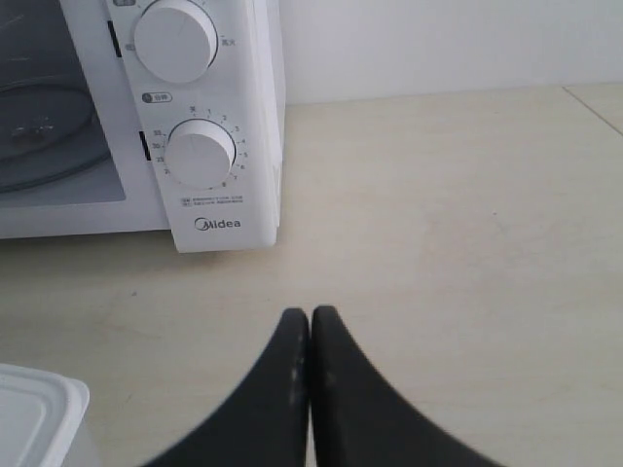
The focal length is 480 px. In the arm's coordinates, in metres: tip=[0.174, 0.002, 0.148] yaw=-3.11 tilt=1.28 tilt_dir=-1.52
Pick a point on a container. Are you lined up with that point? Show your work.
Container: pixel (29, 413)
Spot straight below the gripper: below the image
Offset right in the image ≈ -0.126 m
Offset up in the image ≈ 0.039 m
Image right, in the arm's axes = (cos(yaw), sin(yaw)) = (cos(-3.11), sin(-3.11)) = (-1.000, -0.032)
Image up, in the arm's axes = (-sin(yaw), cos(yaw)) = (0.032, -1.000)
Move = offset right × image right + offset up × image up = -0.126 × (-1.000, -0.032) + 0.039 × (0.032, -1.000) = (0.127, -0.035) m
Target = tip + move = (0.174, 0.002) + (0.127, -0.035) = (0.301, -0.033) m
Distance to move = √(0.127² + (-0.035)²) = 0.132 m
Lined up (within 0.02 m)? 0.132 ≥ 0.02, so no
